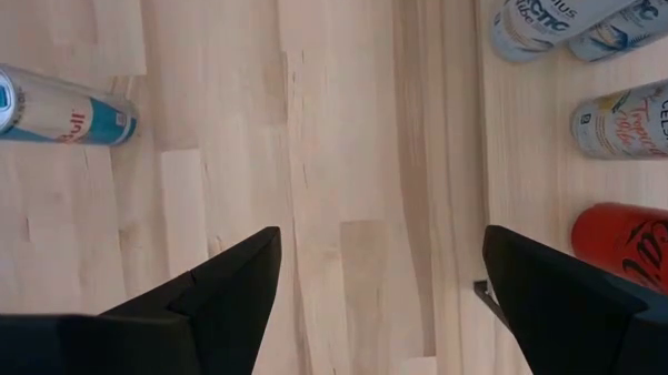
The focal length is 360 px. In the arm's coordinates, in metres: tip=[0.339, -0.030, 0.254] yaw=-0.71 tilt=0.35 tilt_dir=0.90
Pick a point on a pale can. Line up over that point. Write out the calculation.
Pale can: at (648, 121)
Spot straight below the gripper: (367, 193)
Gap right in the image ≈ 0.186 m
Gap up in the image ≈ 0.055 m
Image right, in the arm's axes = (cos(yaw), sin(yaw)) = (cos(-0.71), sin(-0.71)) = (0.758, -0.652)
Image up, in the arm's axes = (-sin(yaw), cos(yaw)) = (0.652, 0.758)
Move = gap right × image right + gap up × image up = 0.186 × (0.758, -0.652) + 0.055 × (0.652, 0.758) = (0.177, -0.080) m
Target = tip + move = (0.339, -0.030) + (0.177, -0.080) = (0.516, -0.110) m
Distance to move = √(0.177² + (-0.080)²) = 0.194 m
Lined up before the move (within 0.02 m)? 0.194 ≥ 0.02, so no
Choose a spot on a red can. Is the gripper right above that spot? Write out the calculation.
Red can: at (648, 243)
Spot straight below the gripper: (367, 193)
Gap right in the image ≈ 0.190 m
Gap up in the image ≈ -0.028 m
Image right, in the arm's axes = (cos(yaw), sin(yaw)) = (cos(-0.71), sin(-0.71)) = (0.758, -0.652)
Image up, in the arm's axes = (-sin(yaw), cos(yaw)) = (0.652, 0.758)
Move = gap right × image right + gap up × image up = 0.190 × (0.758, -0.652) + (-0.028) × (0.652, 0.758) = (0.126, -0.145) m
Target = tip + move = (0.339, -0.030) + (0.126, -0.145) = (0.465, -0.175) m
Distance to move = √(0.126² + (-0.145)²) = 0.192 m
Lined up (within 0.02 m)? 0.192 ≥ 0.02, so no
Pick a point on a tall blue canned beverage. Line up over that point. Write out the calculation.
Tall blue canned beverage: at (56, 112)
Spot straight below the gripper: (367, 193)
Gap right in the image ≈ -0.229 m
Gap up in the image ≈ 0.064 m
Image right, in the arm's axes = (cos(yaw), sin(yaw)) = (cos(-0.71), sin(-0.71)) = (0.758, -0.652)
Image up, in the arm's axes = (-sin(yaw), cos(yaw)) = (0.652, 0.758)
Move = gap right × image right + gap up × image up = -0.229 × (0.758, -0.652) + 0.064 × (0.652, 0.758) = (-0.132, 0.198) m
Target = tip + move = (0.339, -0.030) + (-0.132, 0.198) = (0.207, 0.168) m
Distance to move = √((-0.132)² + 0.198²) = 0.238 m
Lined up before the move (within 0.02 m)? 0.238 ≥ 0.02, so no
